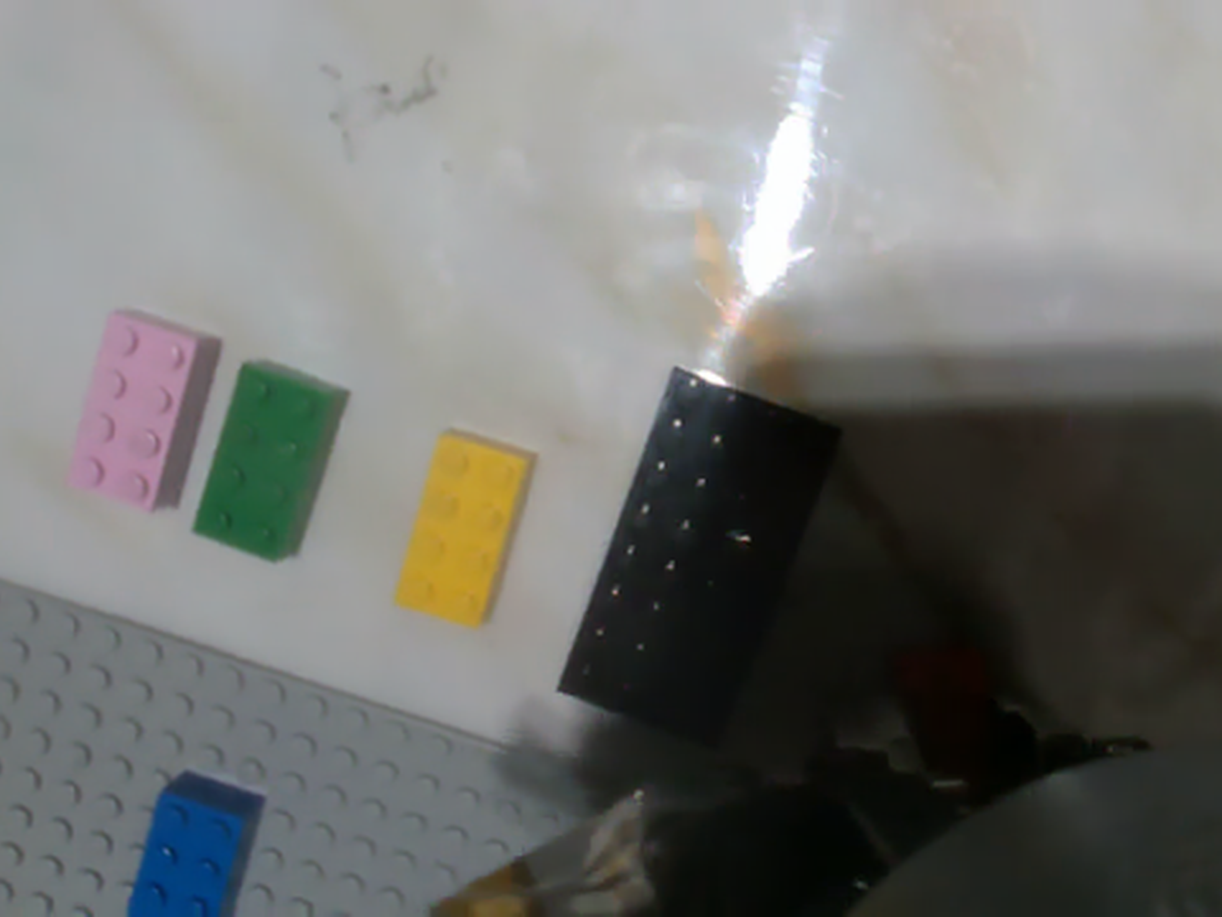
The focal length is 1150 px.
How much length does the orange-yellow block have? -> 0.037 m
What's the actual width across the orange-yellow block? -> 0.019 m
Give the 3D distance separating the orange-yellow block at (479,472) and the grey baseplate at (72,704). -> 0.106 m
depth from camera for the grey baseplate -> 0.249 m
